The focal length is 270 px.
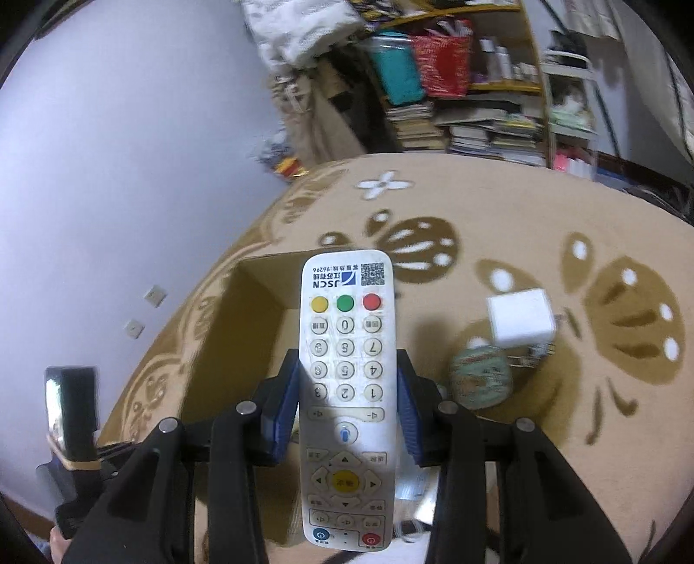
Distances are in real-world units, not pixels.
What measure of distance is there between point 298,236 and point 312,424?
398 mm

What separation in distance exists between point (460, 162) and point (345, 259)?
420mm

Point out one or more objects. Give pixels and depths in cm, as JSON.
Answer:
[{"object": "box", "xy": [243, 313], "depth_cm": 28.3}, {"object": "white JSCN remote control", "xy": [346, 391], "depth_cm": 10.2}, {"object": "white cube plug", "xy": [521, 319], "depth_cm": 20.7}, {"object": "round greenish tin", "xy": [479, 378], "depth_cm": 19.9}]

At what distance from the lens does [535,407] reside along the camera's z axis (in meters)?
0.178

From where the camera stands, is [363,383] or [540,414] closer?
[363,383]

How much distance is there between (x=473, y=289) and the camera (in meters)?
0.268

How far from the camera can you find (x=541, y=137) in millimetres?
694

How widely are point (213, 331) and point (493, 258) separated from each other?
1.039ft

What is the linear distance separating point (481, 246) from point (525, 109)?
89.9 centimetres

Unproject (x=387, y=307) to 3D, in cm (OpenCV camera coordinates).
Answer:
(1.8, 0.8, 11.0)

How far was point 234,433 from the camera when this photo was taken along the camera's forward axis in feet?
0.206

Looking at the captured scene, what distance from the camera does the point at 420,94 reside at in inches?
31.89

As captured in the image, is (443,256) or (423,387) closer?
(423,387)

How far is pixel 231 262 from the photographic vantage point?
0.536 metres

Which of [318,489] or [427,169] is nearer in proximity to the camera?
[318,489]

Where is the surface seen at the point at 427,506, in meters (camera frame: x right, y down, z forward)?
(0.068, 0.181, 0.160)

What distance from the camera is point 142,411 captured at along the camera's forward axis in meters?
0.375

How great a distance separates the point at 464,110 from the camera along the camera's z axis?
830mm
